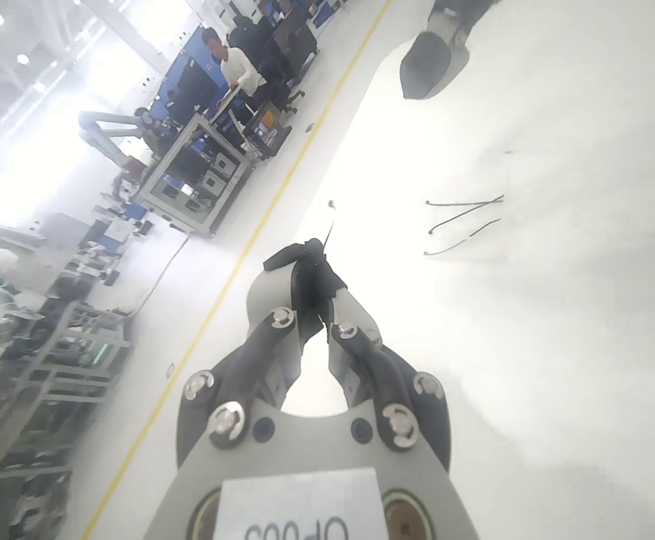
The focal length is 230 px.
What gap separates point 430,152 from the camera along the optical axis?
405 mm

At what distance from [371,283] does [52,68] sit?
743.3 centimetres

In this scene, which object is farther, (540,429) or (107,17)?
(107,17)

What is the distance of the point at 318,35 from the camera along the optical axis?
443.0 cm

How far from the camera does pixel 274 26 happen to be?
3.476 m

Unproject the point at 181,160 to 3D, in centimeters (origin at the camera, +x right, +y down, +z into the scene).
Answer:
(-172.4, -139.3, 295.2)

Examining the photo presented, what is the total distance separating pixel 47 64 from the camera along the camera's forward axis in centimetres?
427.5

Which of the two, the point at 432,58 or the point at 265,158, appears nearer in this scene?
the point at 432,58

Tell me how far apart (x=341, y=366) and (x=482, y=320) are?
23.0 centimetres

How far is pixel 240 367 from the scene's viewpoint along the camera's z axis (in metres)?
0.075

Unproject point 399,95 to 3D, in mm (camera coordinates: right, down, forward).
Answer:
(205, -418, 553)

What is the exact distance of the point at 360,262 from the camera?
39.2 centimetres

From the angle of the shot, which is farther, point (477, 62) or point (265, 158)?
point (265, 158)

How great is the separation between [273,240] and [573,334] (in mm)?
1972

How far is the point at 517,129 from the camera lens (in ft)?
1.043

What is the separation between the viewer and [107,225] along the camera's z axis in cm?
495.1

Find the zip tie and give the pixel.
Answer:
(327, 231)

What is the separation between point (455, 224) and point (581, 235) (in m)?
0.115
